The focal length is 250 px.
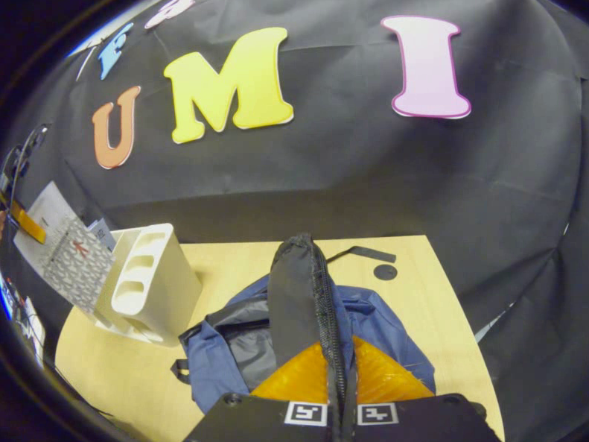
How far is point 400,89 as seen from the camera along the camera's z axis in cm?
42.3

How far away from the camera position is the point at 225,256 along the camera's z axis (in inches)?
28.53

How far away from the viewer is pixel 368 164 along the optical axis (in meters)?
0.541

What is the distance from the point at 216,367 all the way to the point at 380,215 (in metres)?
0.557

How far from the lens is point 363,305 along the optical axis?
1.339 feet

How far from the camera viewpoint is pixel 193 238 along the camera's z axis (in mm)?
807

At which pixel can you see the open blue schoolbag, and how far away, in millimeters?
(381, 327), 350 millimeters

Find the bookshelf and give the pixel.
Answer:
(154,282)

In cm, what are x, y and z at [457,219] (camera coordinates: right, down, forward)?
(42.2, -1.8, 54.3)

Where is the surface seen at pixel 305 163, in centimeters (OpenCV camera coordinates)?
(2.3, -15.7, 57.6)

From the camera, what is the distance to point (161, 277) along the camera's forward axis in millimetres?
433

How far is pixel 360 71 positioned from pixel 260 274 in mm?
596

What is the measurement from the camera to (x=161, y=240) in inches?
19.41

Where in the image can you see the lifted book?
[65, 256]

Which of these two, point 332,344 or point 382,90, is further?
point 382,90

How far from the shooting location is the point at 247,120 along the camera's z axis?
0.551 m

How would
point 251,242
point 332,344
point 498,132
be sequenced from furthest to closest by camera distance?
1. point 251,242
2. point 498,132
3. point 332,344

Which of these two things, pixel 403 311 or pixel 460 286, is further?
pixel 460 286

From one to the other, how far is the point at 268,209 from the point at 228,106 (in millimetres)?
333

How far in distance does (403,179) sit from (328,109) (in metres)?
0.257
